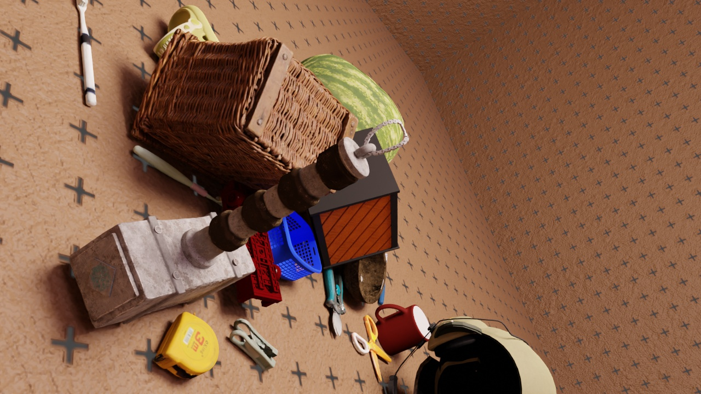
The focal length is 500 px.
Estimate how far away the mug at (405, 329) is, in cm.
97.0
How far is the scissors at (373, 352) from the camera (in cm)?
90.8
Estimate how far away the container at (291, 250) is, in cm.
75.9
